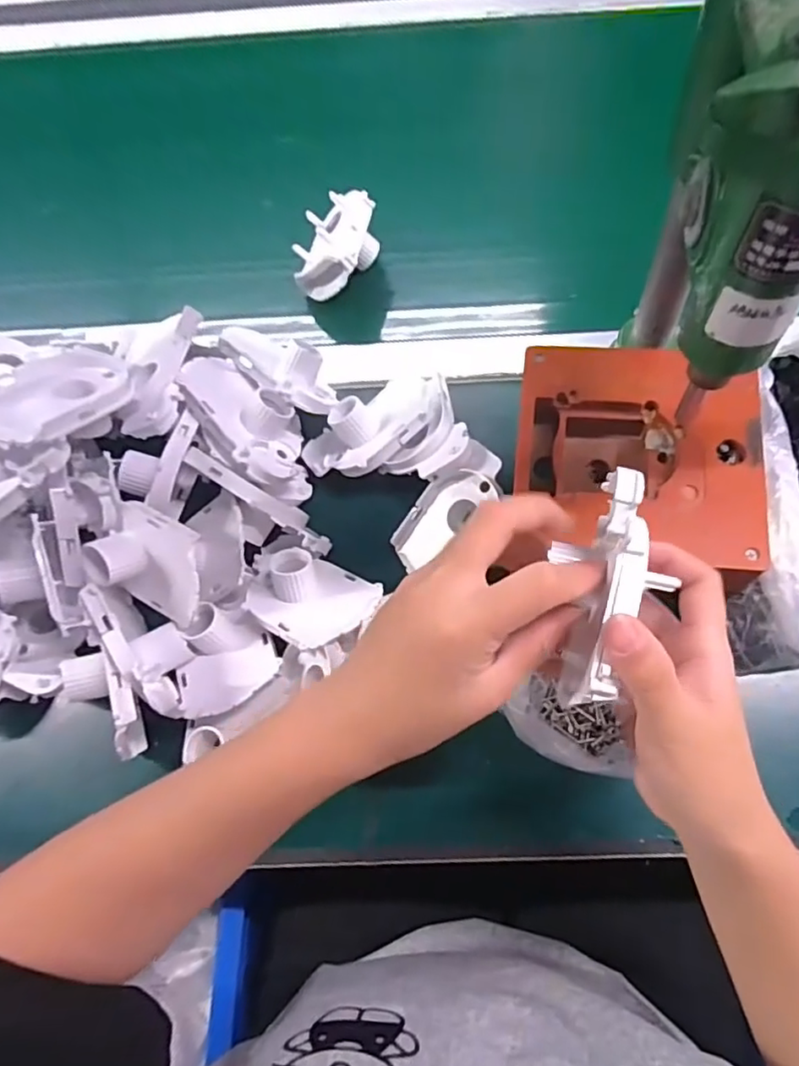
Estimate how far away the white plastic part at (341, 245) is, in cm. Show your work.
Edge pixels: (331, 191), (331, 298)
Real span ≈ 8.8 cm
Apparent span = 298 - 191 = 107 px
Focal length ≈ 590 px
Distance from the camera = focal length · real span / apparent span = 590 · 8.8 / 107 = 48.5 cm
